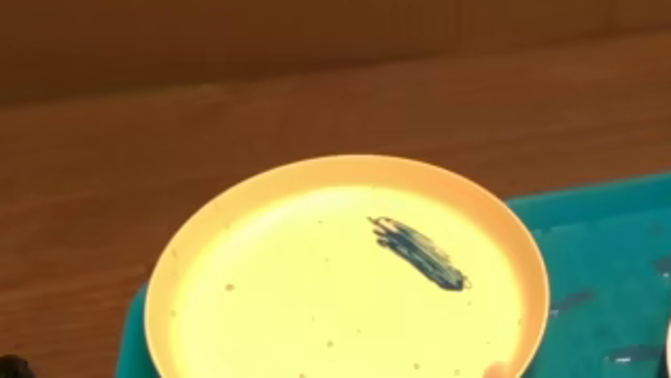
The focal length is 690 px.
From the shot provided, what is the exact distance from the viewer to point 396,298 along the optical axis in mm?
340

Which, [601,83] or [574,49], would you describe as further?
[574,49]

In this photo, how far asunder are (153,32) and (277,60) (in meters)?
0.108

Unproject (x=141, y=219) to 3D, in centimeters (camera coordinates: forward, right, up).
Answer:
(44.4, -12.2, -1.9)

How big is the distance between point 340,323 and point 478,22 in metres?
0.367

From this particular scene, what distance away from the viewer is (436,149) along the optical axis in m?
0.477

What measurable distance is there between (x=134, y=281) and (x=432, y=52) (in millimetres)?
348

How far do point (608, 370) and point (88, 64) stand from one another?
0.502m

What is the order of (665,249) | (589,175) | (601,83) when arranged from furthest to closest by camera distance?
(601,83), (589,175), (665,249)

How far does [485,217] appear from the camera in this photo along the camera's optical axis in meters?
0.358

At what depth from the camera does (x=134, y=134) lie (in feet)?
1.779

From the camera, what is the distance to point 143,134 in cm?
54.1

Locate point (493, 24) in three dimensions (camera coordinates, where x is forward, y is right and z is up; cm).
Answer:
(60.6, 14.2, 14.8)

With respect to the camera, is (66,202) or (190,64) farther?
(190,64)

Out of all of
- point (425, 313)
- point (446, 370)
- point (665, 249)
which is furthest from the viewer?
point (665, 249)

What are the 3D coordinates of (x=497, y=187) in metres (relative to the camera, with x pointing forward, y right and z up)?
(0.432, 0.103, 0.001)

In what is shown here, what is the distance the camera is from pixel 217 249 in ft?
1.195

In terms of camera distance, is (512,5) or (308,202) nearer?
(308,202)

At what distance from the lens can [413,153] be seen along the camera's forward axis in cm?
47.5

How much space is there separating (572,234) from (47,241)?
12.32 inches

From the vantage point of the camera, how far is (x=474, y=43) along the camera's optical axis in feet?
2.021

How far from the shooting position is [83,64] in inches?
24.33

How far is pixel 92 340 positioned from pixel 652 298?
0.915 ft
